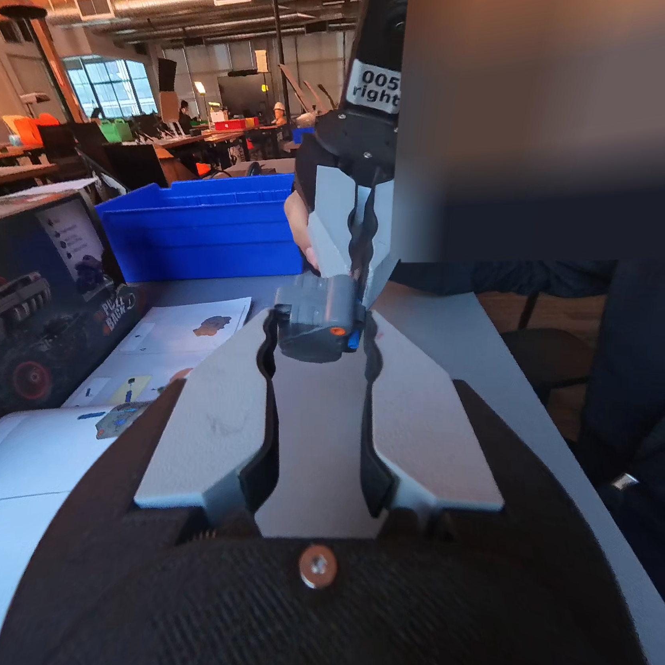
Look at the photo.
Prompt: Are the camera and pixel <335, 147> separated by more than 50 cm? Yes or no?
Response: No

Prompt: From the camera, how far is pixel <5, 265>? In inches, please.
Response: 8.5 in

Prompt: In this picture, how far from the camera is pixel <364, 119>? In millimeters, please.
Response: 231 mm

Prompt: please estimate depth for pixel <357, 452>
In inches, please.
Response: 8.3 in

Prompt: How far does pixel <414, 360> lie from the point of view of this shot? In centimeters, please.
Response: 10.1 cm

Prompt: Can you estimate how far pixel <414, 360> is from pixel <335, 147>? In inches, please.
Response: 6.7 in

